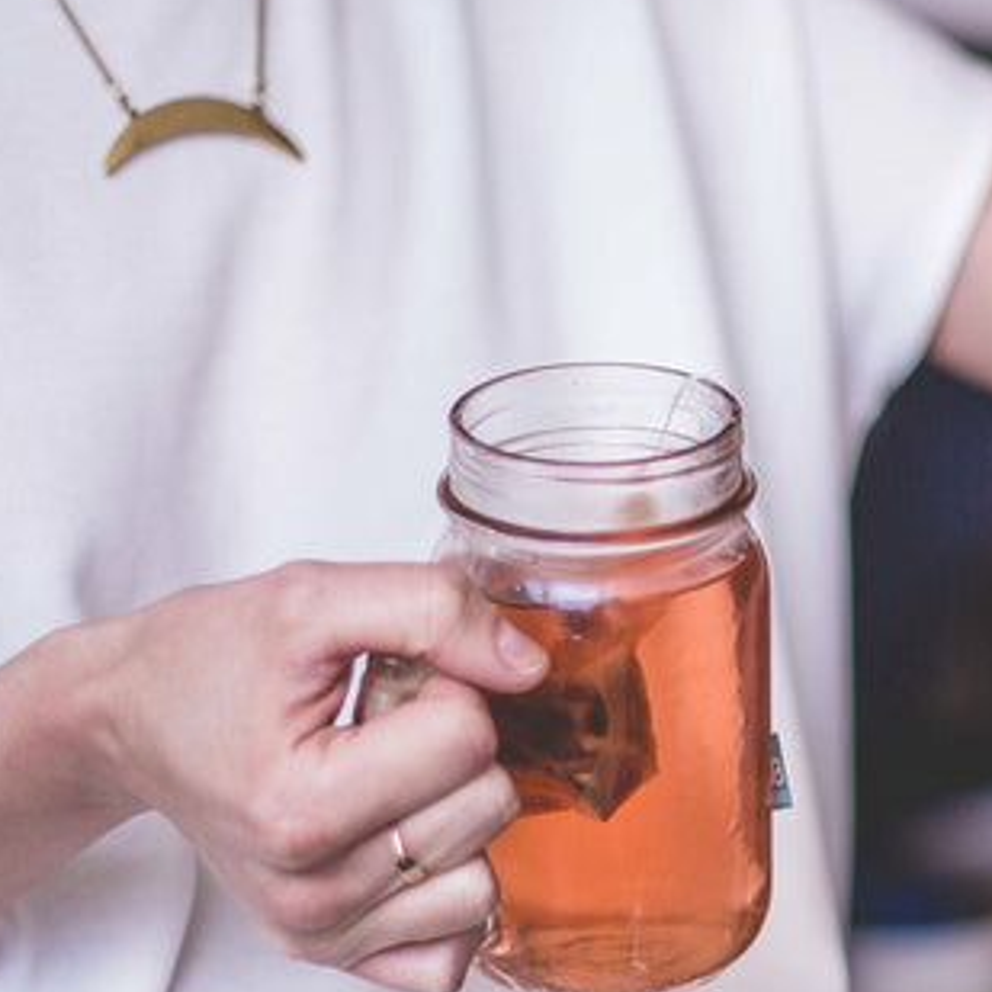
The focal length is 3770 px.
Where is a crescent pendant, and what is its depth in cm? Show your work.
Position in the image: (194, 126)
Endpoints: (117, 136), (284, 133)
Size in pixels = sqrt((284 - 117)**2 + (136 - 133)**2) = 167 px
Actual size ~ 4.2 cm
Depth = focal length * actual size / size in pixels = 3770 * 4.2 / 167 = 94.8 cm
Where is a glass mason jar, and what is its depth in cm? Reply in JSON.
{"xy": [621, 672], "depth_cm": 81.7}
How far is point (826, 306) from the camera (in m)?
1.049
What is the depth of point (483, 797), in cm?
79.8
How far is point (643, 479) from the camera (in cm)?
81.7
